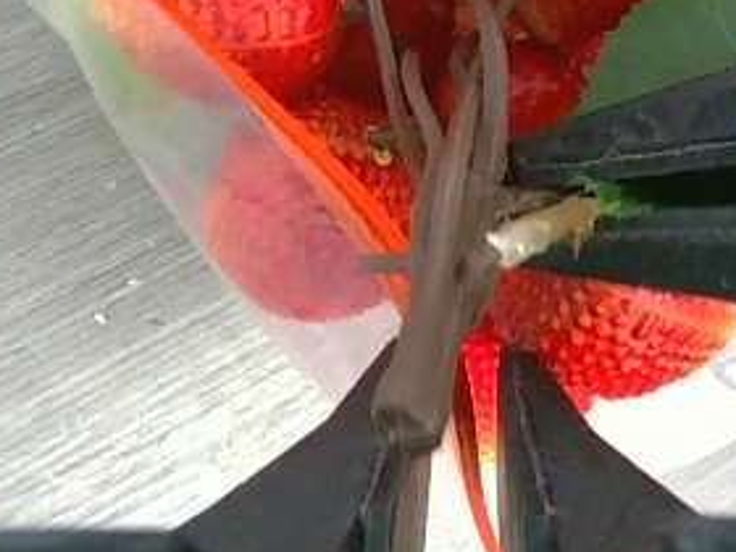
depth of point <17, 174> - 282 mm
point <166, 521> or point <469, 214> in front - point <469, 214>
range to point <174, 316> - 297 mm
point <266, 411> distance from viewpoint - 308 mm
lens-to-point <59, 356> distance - 290 mm
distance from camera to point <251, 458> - 308 mm
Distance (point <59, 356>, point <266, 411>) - 60 mm
